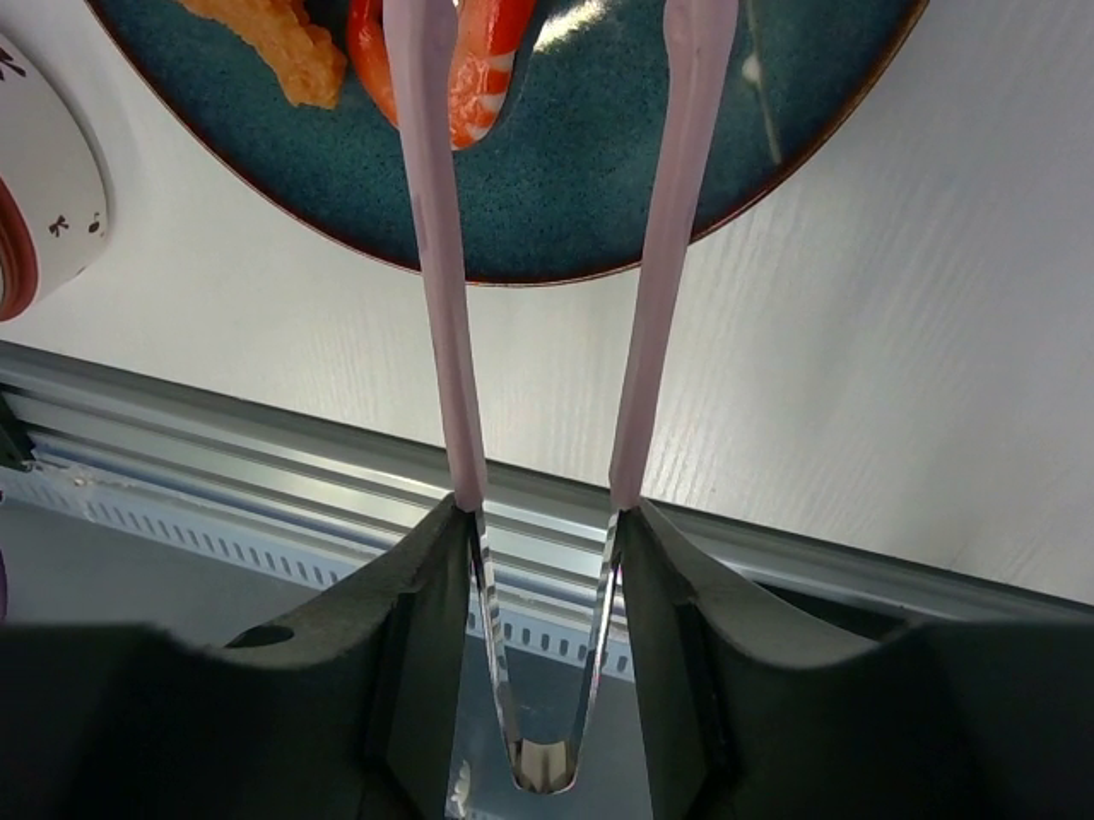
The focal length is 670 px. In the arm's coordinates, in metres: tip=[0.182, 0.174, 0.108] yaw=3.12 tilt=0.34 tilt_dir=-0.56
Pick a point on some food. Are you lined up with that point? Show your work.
Food: pixel (301, 52)
Spot straight below the gripper: (635, 290)
Offset right in the picture ≈ -0.084 m
Offset up in the picture ≈ 0.074 m
Picture right, in the arm's axes = (cos(yaw), sin(yaw)) = (cos(3.12), sin(3.12)) = (-1.000, 0.022)
Picture up, in the arm's axes = (-sin(yaw), cos(yaw)) = (-0.022, -1.000)
Move = offset right × picture right + offset up × picture up = -0.084 × (-1.000, 0.022) + 0.074 × (-0.022, -1.000) = (0.082, -0.076) m
Target = tip + move = (0.182, 0.174) + (0.082, -0.076) = (0.264, 0.098) m
Distance to move = √(0.082² + (-0.076)²) = 0.112 m
Lined up (within 0.02 m)? 0.112 ≥ 0.02, so no
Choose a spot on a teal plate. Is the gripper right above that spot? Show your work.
Teal plate: pixel (556, 183)
Spot straight below the gripper: (635, 290)
Offset right in the picture ≈ -0.021 m
Offset up in the picture ≈ 0.042 m
Picture right, in the arm's axes = (cos(yaw), sin(yaw)) = (cos(3.12), sin(3.12)) = (-1.000, 0.022)
Picture up, in the arm's axes = (-sin(yaw), cos(yaw)) = (-0.022, -1.000)
Move = offset right × picture right + offset up × picture up = -0.021 × (-1.000, 0.022) + 0.042 × (-0.022, -1.000) = (0.020, -0.042) m
Target = tip + move = (0.182, 0.174) + (0.020, -0.042) = (0.202, 0.132) m
Distance to move = √(0.020² + (-0.042)²) = 0.047 m
Lined up (within 0.02 m)? 0.047 ≥ 0.02, so no
